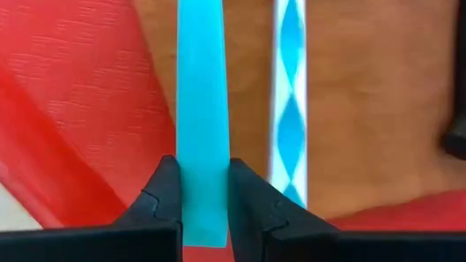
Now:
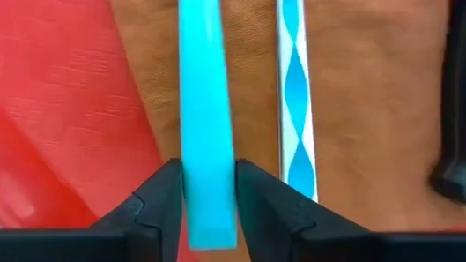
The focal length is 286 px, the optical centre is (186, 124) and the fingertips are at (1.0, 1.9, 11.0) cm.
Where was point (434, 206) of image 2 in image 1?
[446, 167]
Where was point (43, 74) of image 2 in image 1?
[49, 28]
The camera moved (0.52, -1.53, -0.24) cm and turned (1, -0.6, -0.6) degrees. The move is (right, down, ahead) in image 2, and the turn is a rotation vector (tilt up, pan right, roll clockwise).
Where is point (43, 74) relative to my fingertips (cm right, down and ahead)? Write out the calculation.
In image 1: (49, 28)
Lens distortion: small
Without the rotation = (49, 28) rotated by (-1, 0.6, 0.6) degrees = (54, 33)
Parallax in y = 33 − 74 = -41 px
Pixels from centre = 33 − 124 = -91 px
Depth = (focal length × move down − pixels from centre × move ahead) / parallax = (286 × (-1.53) − (-91) × (-0.24)) / (-41) = (-437.58 − 21.84) / (-41) = -459.42 / (-41) = 11.2 cm
Right of the camera = (x − centre x) × depth / focal length = (43 − 186) × 11.2 / 286 = -5.6 cm
Down from the camera = (y − centre y) × depth / focal length = (74 − 124) × 11.2 / 286 = -2.0 cm
From the fingertips = (right, down, depth) − fingertips = (-5.6, -2.0, 11.2) − (1.0, 1.9, 11.0) = (-6.6, -3.9, 0.2) cm
Between the fingers? no
